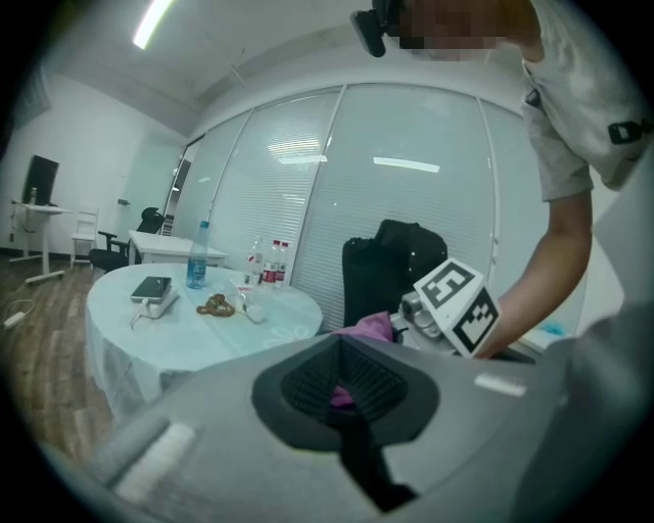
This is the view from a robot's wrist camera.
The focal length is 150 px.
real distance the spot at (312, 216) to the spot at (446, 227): 77.3 cm.
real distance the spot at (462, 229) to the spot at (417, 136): 64.6 cm.
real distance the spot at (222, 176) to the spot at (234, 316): 164.7 cm.
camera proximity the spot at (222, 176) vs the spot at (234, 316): The spot at (234, 316).
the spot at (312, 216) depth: 93.5 cm.
